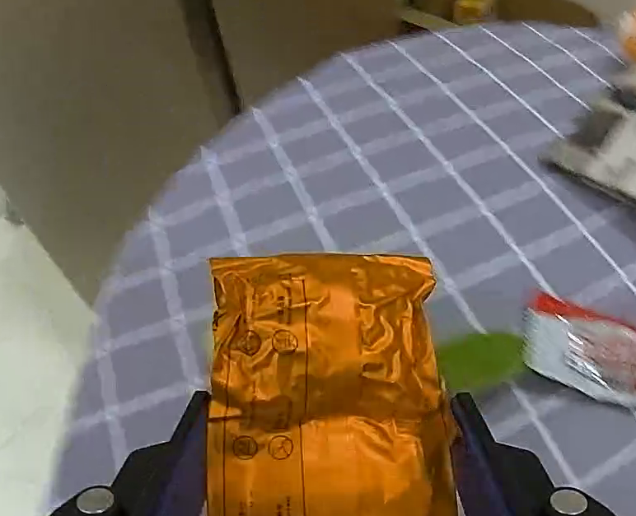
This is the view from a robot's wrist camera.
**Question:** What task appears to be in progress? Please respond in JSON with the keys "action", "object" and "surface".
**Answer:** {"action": "grasping or moving", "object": "shiny packet", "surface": "checked table"}

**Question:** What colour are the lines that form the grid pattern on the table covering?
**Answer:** The lines of the grid pattern are white.

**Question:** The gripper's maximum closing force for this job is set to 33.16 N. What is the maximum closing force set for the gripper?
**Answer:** 33.16 N

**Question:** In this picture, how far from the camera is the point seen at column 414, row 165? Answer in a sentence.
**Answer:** That's 0.27m.

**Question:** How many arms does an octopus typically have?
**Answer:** An octopus typically has eight arms.

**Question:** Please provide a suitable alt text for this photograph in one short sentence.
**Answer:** A gripper holds a shiny orange packet above a table with a grey and white checked covering.

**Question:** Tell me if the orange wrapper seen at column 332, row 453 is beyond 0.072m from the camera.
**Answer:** yes

